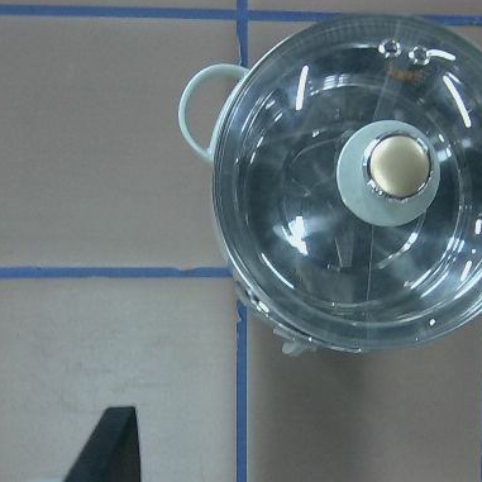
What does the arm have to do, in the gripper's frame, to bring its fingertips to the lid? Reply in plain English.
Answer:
Roughly 5.0 centimetres to the right, 5.9 centimetres up and 22.9 centimetres forward.
